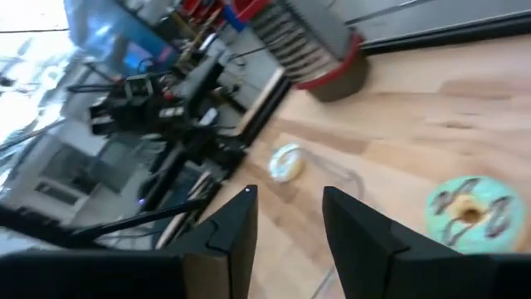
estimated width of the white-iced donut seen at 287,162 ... 0.076 metres
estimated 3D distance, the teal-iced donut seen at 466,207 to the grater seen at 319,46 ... 0.339 metres
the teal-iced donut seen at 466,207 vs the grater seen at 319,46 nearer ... the teal-iced donut
